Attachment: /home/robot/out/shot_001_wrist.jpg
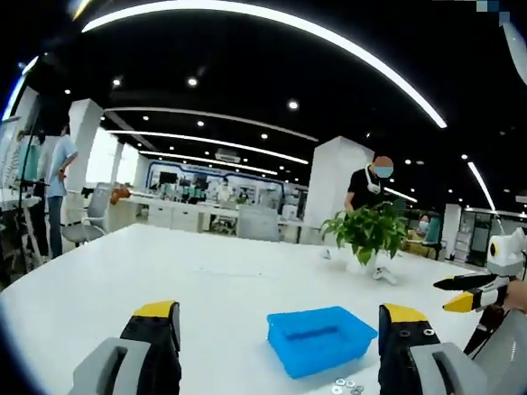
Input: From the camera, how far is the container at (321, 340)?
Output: 202 mm
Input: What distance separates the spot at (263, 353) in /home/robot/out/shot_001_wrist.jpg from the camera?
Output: 211 mm
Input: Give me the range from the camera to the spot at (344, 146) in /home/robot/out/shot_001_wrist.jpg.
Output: 1762 mm
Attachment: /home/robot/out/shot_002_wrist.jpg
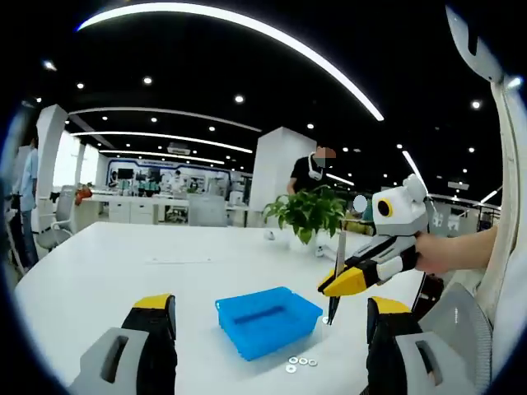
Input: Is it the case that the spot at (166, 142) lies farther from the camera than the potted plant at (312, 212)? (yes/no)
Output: yes
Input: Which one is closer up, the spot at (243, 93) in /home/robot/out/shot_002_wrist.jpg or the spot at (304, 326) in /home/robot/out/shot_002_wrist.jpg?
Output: the spot at (304, 326) in /home/robot/out/shot_002_wrist.jpg
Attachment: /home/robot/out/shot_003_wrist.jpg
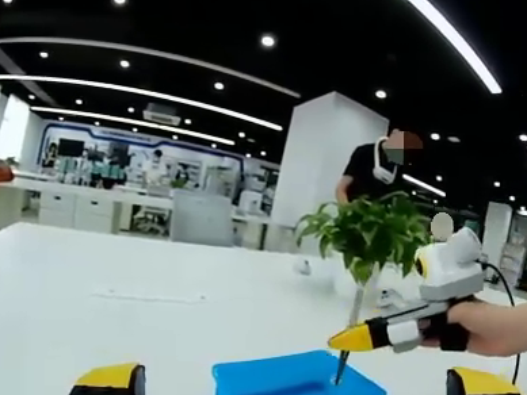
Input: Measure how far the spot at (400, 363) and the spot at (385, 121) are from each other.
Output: 3663 mm
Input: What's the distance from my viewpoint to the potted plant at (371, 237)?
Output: 671 mm
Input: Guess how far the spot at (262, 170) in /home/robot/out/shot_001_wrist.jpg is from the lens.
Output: 4475 mm
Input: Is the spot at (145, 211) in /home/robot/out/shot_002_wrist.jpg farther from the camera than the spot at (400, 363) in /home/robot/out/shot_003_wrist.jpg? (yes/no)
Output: yes
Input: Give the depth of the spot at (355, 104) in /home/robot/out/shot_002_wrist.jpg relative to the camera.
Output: 2192 mm
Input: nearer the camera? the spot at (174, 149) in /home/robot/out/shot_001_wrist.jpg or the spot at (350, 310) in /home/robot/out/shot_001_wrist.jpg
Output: the spot at (350, 310) in /home/robot/out/shot_001_wrist.jpg
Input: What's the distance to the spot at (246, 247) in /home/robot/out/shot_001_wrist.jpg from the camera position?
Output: 727 mm
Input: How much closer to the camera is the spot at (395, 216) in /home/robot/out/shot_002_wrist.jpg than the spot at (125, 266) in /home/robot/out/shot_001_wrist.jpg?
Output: 242 mm
